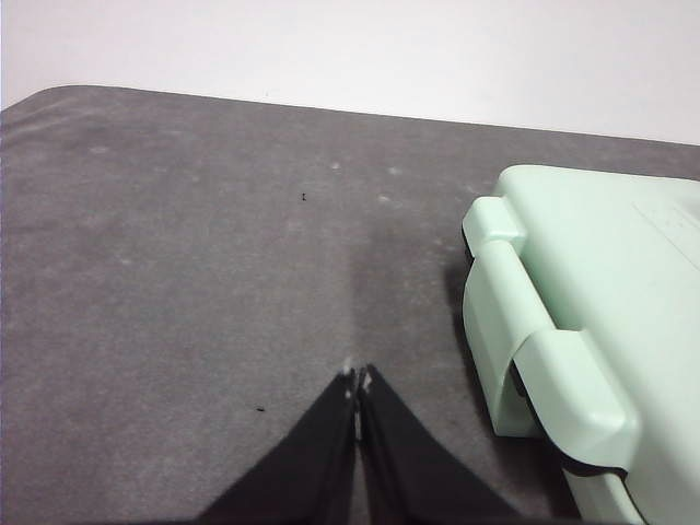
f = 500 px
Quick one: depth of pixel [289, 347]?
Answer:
29.1 centimeters
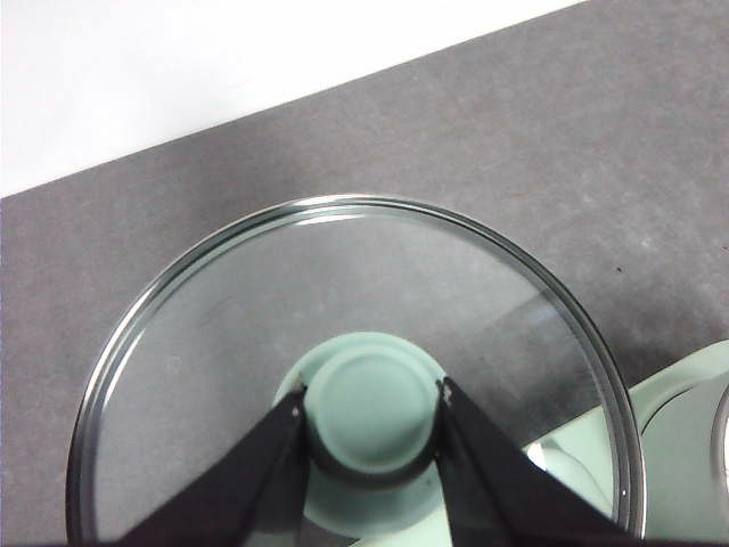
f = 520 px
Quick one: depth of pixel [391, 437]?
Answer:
10.2 centimeters
